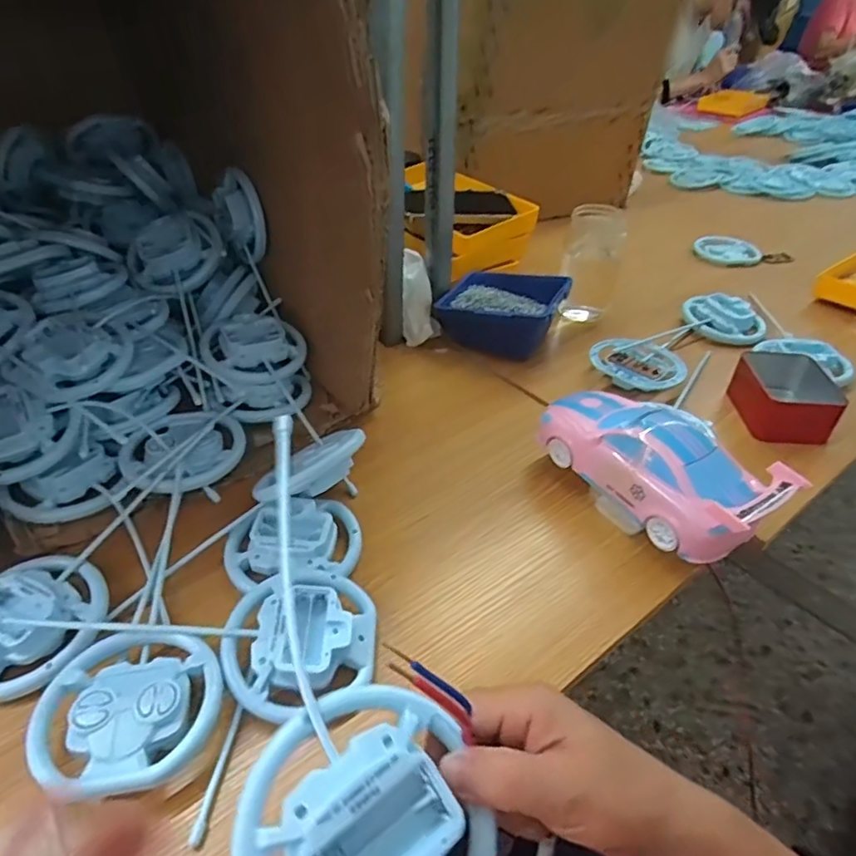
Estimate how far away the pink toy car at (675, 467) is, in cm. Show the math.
Edges: (544, 411), (757, 526)
Real size: about 19.7 cm
Size in the image = sqrt((757 - 544)^2 + (526 - 411)^2) = 242 px
Focal length: about 590 px
Distance = focal length * real size / size in the image = 590 * 19.7 / 242 = 48.0 cm
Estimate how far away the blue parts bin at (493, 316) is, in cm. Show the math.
Edges: (434, 306), (557, 312)
Real size: about 15.1 cm
Size in the image = sqrt((557 - 434)^2 + (312 - 306)^2) = 123 px
Distance = focal length * real size / size in the image = 590 * 15.1 / 123 = 72.4 cm
